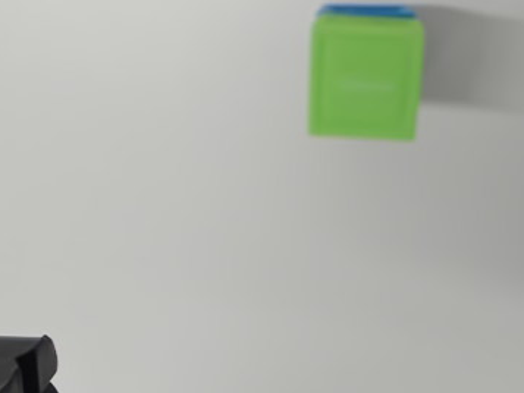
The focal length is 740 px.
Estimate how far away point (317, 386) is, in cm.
52.8
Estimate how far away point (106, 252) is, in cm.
50.2
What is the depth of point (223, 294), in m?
0.51
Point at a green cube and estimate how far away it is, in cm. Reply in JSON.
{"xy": [364, 56], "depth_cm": 35.5}
